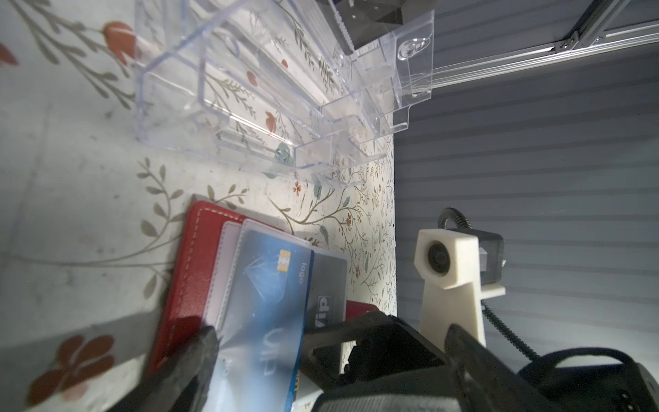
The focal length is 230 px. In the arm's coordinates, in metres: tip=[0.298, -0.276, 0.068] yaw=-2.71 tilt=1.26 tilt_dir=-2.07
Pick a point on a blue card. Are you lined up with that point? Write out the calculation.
Blue card: pixel (264, 295)
Going straight down, the gripper lands at: (257, 325)
Error right in the image ≈ 0.004 m
Error up in the image ≈ 0.011 m
Image right, in the arm's axes = (cos(yaw), sin(yaw)) = (cos(-2.71), sin(-2.71)) = (-0.908, -0.418)
Image up, in the arm's axes = (-sin(yaw), cos(yaw)) = (0.418, -0.908)
Move = error right · image right + error up · image up = 0.004 · (-0.908, -0.418) + 0.011 · (0.418, -0.908) = (0.001, -0.012) m
Target = tip + move = (0.298, -0.276) + (0.001, -0.012) = (0.299, -0.288) m
Distance to move = √(0.001² + (-0.012)²) = 0.012 m
Lined up (within 0.02 m)? 0.012 < 0.02, so yes
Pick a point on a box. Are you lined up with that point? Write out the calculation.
Box: pixel (167, 103)
Going straight down, the gripper lands at: (257, 325)
Error right in the image ≈ -0.040 m
Error up in the image ≈ 0.086 m
Image right, in the arm's axes = (cos(yaw), sin(yaw)) = (cos(-2.71), sin(-2.71)) = (-0.908, -0.418)
Image up, in the arm's axes = (-sin(yaw), cos(yaw)) = (0.418, -0.908)
Move = error right · image right + error up · image up = -0.040 · (-0.908, -0.418) + 0.086 · (0.418, -0.908) = (0.072, -0.061) m
Target = tip + move = (0.298, -0.276) + (0.072, -0.061) = (0.370, -0.337) m
Distance to move = √(0.072² + (-0.061)²) = 0.094 m
Lined up (within 0.02 m)? 0.094 ≥ 0.02, so no
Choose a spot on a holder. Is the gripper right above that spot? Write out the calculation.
Holder: pixel (188, 256)
Going straight down, the gripper lands at: (257, 325)
Error right in the image ≈ -0.031 m
Error up in the image ≈ 0.032 m
Image right, in the arm's axes = (cos(yaw), sin(yaw)) = (cos(-2.71), sin(-2.71)) = (-0.908, -0.418)
Image up, in the arm's axes = (-sin(yaw), cos(yaw)) = (0.418, -0.908)
Move = error right · image right + error up · image up = -0.031 · (-0.908, -0.418) + 0.032 · (0.418, -0.908) = (0.042, -0.016) m
Target = tip + move = (0.298, -0.276) + (0.042, -0.016) = (0.340, -0.292) m
Distance to move = √(0.042² + (-0.016)²) = 0.045 m
Lined up (within 0.02 m)? 0.045 ≥ 0.02, so no
